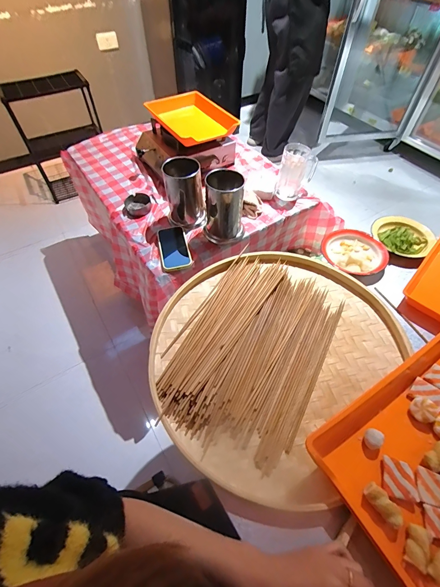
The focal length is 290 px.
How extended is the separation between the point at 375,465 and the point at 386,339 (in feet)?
0.825

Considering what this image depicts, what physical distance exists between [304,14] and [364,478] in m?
1.887

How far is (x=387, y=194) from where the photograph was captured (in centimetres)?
183.9

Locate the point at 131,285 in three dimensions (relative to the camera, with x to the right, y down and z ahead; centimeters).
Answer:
(-34.6, -3.3, 114.5)

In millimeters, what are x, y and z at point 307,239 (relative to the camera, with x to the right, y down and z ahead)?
(313, -192, 1047)

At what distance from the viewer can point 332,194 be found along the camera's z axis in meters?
1.829

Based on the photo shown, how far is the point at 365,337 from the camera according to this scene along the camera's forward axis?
60.3 cm

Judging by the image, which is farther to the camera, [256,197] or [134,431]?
[134,431]

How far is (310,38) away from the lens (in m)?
1.483

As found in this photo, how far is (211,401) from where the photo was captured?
1.666 ft

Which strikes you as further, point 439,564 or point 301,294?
point 301,294

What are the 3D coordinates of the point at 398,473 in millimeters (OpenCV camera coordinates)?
(256, 257, 420)

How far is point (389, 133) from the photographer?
2.027 metres

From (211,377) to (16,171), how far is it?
1990 millimetres

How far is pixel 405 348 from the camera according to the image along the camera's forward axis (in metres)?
0.576

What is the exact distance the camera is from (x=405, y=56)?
2.036 metres

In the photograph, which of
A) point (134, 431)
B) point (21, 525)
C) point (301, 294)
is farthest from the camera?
point (134, 431)

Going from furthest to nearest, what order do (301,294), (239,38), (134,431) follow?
(239,38)
(134,431)
(301,294)

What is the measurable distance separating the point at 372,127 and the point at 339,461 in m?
2.467

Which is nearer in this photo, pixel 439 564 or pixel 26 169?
pixel 439 564

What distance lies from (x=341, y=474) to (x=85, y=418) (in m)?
0.924

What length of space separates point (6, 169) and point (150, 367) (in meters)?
1.896

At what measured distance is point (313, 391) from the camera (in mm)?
536
